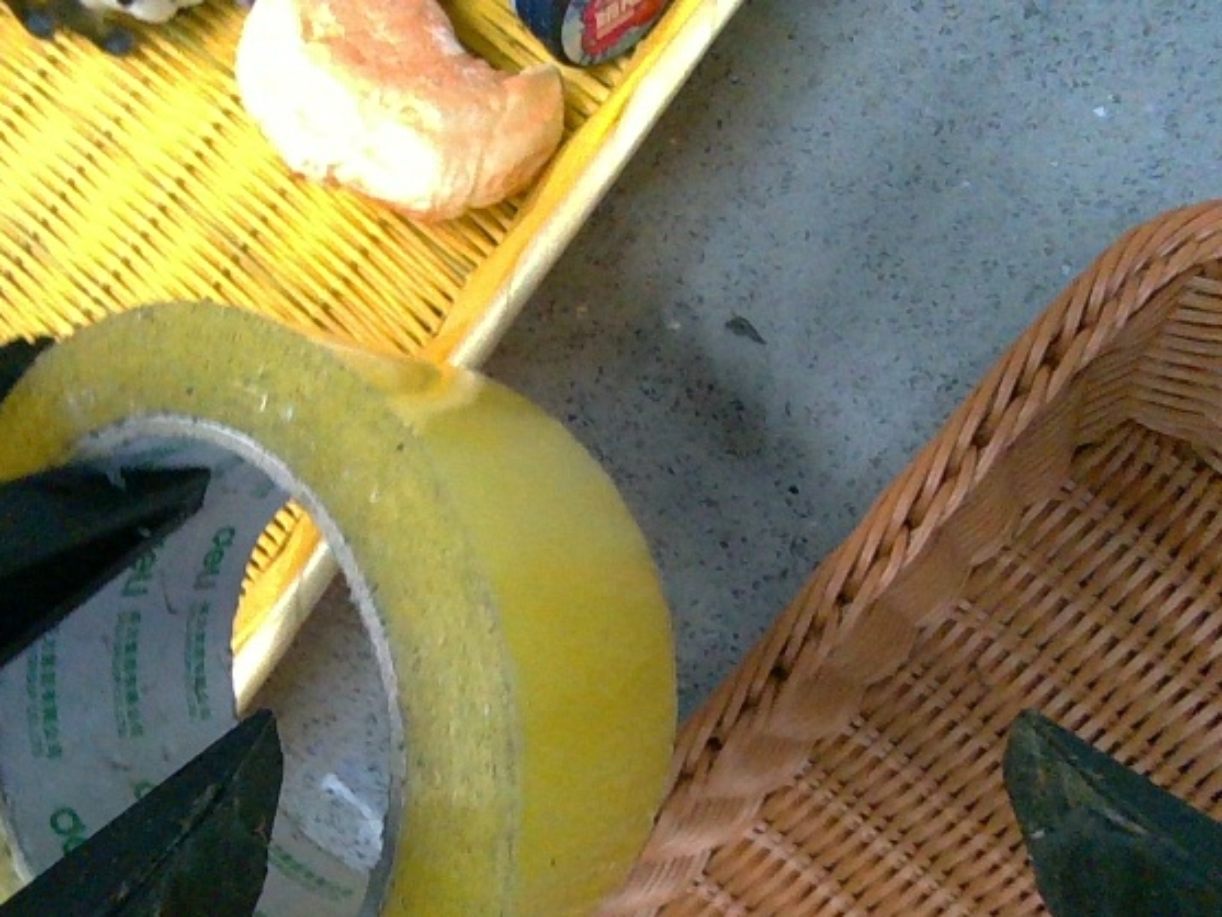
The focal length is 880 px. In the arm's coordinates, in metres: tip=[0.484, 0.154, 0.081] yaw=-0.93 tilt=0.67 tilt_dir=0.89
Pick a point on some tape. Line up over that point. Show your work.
Tape: at (514, 657)
Where the gripper would land: (633, 726)
Error right in the image ≈ -0.010 m
Error up in the image ≈ 0.008 m
Image right, in the arm's axes = (cos(yaw), sin(yaw)) = (cos(-0.93), sin(-0.93)) = (0.598, -0.802)
Image up, in the arm's axes = (-sin(yaw), cos(yaw)) = (0.802, 0.598)
Move = error right × image right + error up × image up = -0.010 × (0.598, -0.802) + 0.008 × (0.802, 0.598) = (0.000, 0.013) m
Target = tip + move = (0.484, 0.154) + (0.000, 0.013) = (0.484, 0.167) m
Distance to move = √(0.000² + 0.013²) = 0.013 m
Lined up before moving (within 0.02 m)? 0.013 < 0.02, so yes
